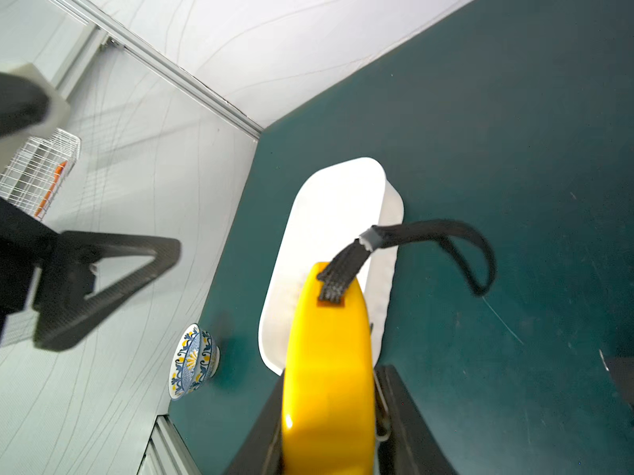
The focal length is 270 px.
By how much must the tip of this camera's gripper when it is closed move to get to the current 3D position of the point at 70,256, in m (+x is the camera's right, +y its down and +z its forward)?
(-0.145, -0.039, 0.064)

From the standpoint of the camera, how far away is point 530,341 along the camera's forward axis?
0.661 feet

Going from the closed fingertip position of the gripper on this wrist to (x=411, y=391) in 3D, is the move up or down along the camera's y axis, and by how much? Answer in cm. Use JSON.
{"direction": "down", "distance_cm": 8.9}

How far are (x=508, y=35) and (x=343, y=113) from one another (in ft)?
0.92

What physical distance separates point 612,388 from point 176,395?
572 millimetres

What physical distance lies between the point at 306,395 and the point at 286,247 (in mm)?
311

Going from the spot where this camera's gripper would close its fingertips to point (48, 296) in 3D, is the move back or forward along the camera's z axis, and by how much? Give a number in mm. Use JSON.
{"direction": "forward", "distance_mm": 55}

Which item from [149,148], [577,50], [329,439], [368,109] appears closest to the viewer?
[329,439]

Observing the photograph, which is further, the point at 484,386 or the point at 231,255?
the point at 231,255

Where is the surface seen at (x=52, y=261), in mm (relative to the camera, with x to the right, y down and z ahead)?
(-146, 12, 158)

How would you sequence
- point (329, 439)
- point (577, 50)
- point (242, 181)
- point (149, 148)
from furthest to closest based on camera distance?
1. point (242, 181)
2. point (149, 148)
3. point (577, 50)
4. point (329, 439)

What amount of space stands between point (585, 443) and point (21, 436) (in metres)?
0.81

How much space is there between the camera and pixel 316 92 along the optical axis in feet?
2.08

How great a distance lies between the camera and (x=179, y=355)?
0.54m

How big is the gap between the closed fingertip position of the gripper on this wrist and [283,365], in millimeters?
243

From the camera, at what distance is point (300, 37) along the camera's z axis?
0.52 meters

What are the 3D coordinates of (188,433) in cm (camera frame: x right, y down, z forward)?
(-23.2, 33.4, 51.1)

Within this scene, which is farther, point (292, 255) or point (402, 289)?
point (292, 255)

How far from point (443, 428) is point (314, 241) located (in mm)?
257

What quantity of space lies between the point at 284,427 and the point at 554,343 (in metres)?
0.23

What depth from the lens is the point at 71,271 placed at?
0.517 ft

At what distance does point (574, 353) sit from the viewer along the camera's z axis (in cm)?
18.1

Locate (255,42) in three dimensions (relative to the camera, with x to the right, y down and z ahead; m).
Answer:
(-0.127, -0.382, 0.557)

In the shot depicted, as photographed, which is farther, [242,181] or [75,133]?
[242,181]

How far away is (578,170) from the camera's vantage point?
21.5 cm

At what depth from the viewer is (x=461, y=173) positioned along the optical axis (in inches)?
11.62

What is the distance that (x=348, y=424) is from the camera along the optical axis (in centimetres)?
6.5
